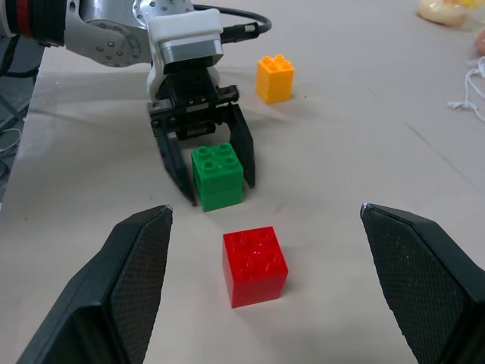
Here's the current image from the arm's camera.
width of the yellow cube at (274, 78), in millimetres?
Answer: 42 millimetres
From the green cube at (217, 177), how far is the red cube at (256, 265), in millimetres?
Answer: 75 millimetres
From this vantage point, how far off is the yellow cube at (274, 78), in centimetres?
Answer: 32.0 centimetres
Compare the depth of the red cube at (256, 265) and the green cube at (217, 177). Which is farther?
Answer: The green cube
